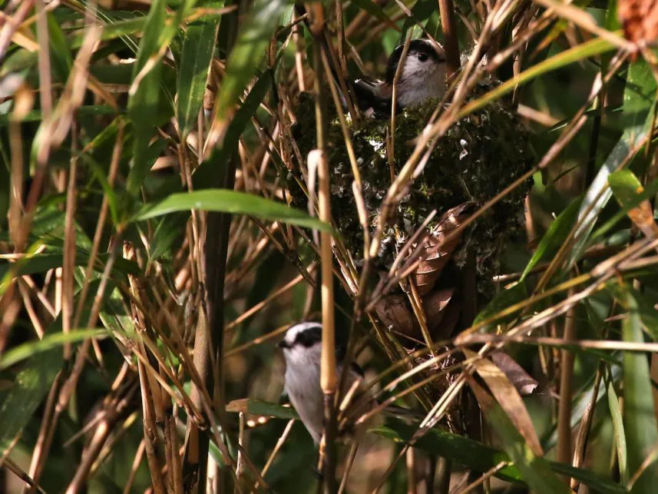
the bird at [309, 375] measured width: 4.5 cm
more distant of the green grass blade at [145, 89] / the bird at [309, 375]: the bird
